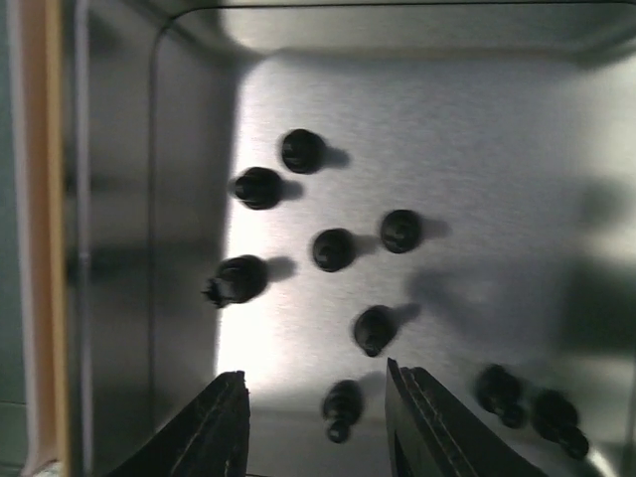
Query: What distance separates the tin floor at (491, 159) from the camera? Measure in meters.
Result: Roughly 0.149 m
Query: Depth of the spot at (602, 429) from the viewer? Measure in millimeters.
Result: Roughly 153 mm
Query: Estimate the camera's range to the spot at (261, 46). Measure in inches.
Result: Roughly 6.2 in
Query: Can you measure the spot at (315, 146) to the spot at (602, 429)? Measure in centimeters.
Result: Roughly 14.6 cm
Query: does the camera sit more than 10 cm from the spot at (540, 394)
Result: Yes
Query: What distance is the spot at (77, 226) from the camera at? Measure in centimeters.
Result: Roughly 12.2 cm
